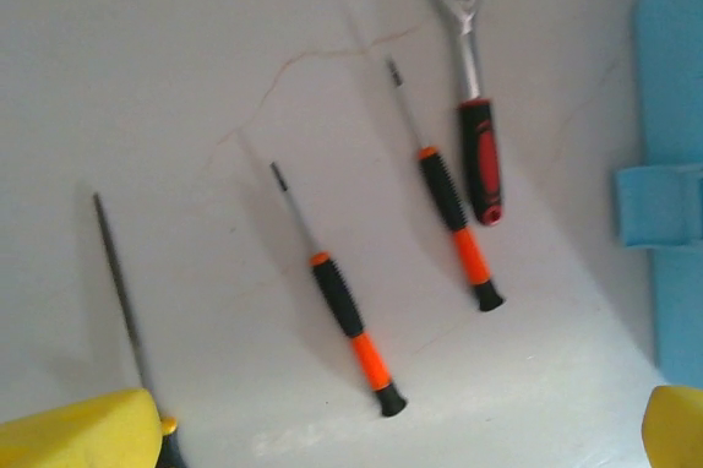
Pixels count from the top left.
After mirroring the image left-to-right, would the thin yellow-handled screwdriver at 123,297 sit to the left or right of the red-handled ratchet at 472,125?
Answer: right
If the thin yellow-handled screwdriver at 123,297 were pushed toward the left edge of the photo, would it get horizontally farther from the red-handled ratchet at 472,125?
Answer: yes
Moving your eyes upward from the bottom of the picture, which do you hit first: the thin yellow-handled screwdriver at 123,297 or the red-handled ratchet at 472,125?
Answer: the thin yellow-handled screwdriver
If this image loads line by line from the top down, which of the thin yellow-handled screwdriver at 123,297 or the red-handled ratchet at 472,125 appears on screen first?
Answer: the red-handled ratchet
